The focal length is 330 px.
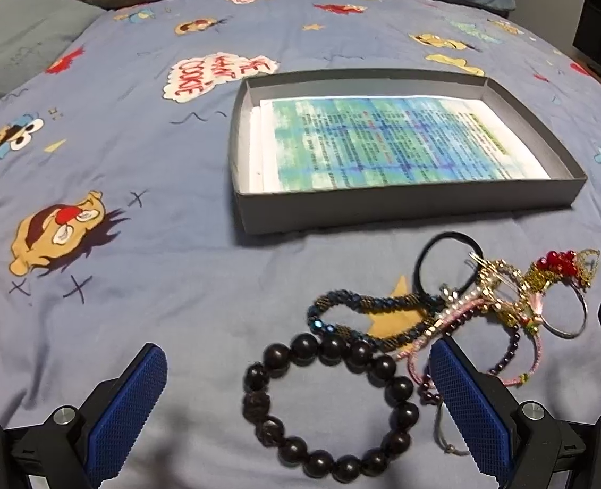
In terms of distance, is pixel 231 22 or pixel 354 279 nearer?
pixel 354 279

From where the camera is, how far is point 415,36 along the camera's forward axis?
51.7 centimetres

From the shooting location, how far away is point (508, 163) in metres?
0.263

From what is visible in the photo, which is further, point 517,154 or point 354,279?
point 517,154

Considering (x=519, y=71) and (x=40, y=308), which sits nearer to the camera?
(x=40, y=308)

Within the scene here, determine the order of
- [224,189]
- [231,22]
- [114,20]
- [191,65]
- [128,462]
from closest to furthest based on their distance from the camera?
1. [128,462]
2. [224,189]
3. [191,65]
4. [231,22]
5. [114,20]

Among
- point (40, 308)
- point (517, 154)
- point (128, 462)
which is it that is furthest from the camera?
point (517, 154)

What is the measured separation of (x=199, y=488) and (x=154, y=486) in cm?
2.4

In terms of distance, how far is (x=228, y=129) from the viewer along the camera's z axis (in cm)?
29.5

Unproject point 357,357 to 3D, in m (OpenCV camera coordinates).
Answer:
(0.030, 0.058, 0.161)

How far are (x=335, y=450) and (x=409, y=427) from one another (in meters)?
0.041

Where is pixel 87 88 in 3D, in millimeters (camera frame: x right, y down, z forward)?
(-320, -238, 378)

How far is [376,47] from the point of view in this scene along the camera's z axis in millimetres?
450

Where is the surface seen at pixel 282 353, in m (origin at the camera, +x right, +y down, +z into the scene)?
(-0.009, 0.054, 0.157)

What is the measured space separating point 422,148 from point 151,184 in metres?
0.240

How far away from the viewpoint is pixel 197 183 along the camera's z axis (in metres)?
0.250

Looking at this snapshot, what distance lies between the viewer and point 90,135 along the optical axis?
11.86 inches

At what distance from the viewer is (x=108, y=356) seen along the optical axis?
15.3cm

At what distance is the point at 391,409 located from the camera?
0.497ft

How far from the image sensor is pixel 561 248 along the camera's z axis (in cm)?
19.7

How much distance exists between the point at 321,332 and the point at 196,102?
0.949 feet

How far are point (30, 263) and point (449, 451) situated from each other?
1.000ft

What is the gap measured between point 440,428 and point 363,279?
98 mm
